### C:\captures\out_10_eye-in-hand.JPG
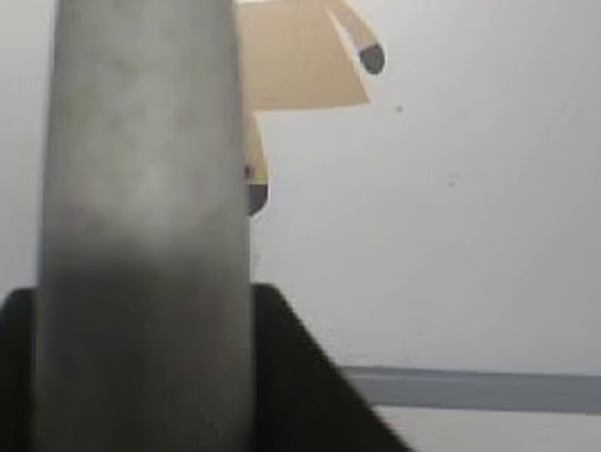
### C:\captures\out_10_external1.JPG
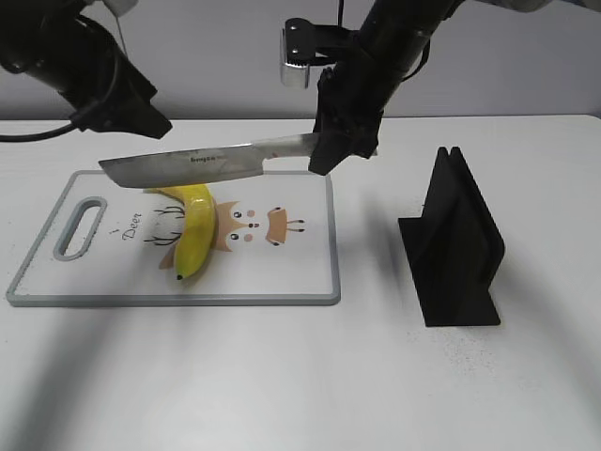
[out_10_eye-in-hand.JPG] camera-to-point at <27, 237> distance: 23.3 centimeters.
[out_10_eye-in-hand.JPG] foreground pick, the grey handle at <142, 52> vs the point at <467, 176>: The grey handle at <142, 52>.
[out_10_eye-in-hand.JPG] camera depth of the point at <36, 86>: 23.2 centimeters.
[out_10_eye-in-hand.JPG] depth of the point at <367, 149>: 23.9 centimeters.
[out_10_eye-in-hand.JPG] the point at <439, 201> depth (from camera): 24.1 centimeters.
